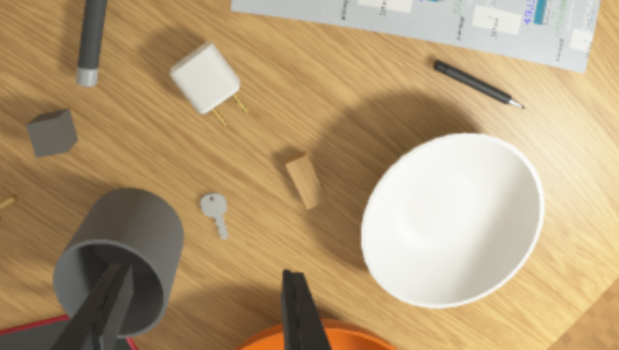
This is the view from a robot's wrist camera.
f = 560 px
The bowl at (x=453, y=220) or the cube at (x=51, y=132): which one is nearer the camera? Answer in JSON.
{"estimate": "cube"}
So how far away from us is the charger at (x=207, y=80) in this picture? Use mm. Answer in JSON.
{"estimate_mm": 387}
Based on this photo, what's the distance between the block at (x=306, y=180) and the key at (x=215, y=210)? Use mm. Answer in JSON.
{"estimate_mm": 79}
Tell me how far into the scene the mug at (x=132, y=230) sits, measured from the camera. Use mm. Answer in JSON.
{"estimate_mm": 382}
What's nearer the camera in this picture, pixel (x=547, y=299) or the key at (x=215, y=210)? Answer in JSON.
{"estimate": "key at (x=215, y=210)"}
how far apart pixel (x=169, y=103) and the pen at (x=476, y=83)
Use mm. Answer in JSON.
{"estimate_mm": 239}
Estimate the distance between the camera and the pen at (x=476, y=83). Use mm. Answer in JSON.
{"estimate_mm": 420}
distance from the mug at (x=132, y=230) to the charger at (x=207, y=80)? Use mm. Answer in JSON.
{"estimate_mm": 120}
